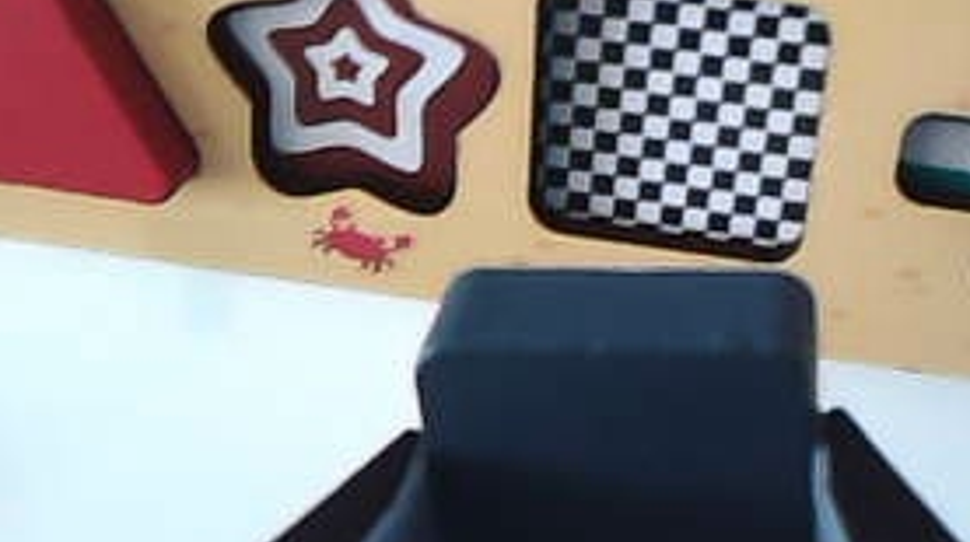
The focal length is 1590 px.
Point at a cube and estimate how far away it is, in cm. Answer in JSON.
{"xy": [618, 452], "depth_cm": 11.6}
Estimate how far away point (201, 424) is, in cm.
22.4
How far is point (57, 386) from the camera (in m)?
0.22
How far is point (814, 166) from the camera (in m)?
0.19
